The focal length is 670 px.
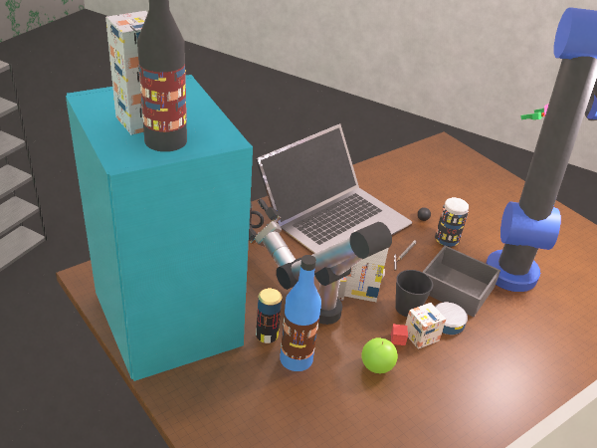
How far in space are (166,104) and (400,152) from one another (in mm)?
1291

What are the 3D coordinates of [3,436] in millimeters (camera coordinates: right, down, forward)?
(-1035, 745, 2288)

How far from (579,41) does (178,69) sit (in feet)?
2.90

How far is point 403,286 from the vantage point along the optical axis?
168.2 cm

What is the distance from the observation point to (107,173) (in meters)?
1.11

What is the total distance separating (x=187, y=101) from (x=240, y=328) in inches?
20.22

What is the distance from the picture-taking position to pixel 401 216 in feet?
6.47

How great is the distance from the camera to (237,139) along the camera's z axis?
1.23 metres

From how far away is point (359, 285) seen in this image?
65.70 inches

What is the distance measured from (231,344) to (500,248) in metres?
0.85

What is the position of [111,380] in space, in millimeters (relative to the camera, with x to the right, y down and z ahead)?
(-715, 601, 2520)

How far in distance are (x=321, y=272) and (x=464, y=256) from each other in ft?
1.50

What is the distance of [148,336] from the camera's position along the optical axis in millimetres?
1372

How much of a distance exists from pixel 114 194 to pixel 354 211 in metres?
0.97

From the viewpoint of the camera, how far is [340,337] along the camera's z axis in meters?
1.58

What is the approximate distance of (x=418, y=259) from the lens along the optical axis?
1.84 meters

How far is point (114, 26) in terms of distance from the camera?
3.664 ft

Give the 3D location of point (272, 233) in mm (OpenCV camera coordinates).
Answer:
(-67, 24, 1694)
